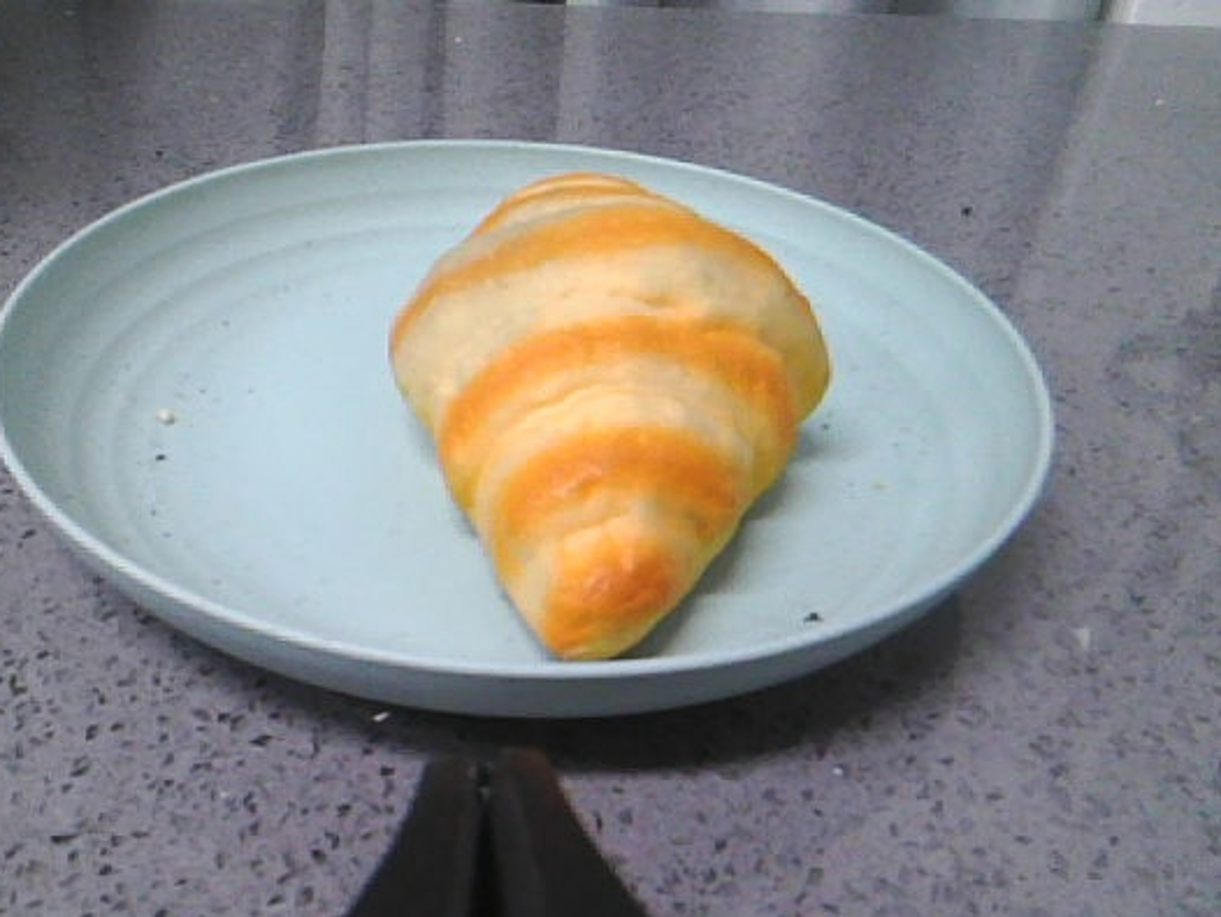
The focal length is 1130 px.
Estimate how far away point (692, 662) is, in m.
0.152
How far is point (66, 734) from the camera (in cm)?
17.4
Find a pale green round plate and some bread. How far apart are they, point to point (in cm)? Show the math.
Pale green round plate: pixel (163, 421), depth ≈ 23.6 cm
Bread: pixel (611, 400), depth ≈ 18.8 cm
Offset in the image plane ≈ 8.8 cm
Depth offset = 23.6 - 18.8 = 4.8 cm
Total distance = √(offset in the image plane² + depth offset²) = √(8.8² + 4.8²) = 10.0 cm
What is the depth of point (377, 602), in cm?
19.8
